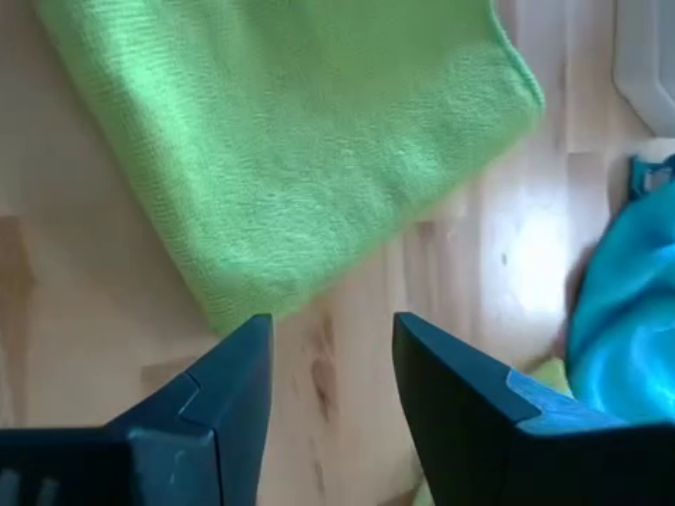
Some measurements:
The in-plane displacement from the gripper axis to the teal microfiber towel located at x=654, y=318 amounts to 22.6 cm right and 8.8 cm down.
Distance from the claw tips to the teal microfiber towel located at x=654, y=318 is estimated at 29.5 cm.
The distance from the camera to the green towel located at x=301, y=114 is 19.1 cm.
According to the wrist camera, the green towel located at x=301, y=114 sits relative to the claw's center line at 4.4 cm up.
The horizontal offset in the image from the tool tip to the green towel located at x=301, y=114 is 0.7 cm left.
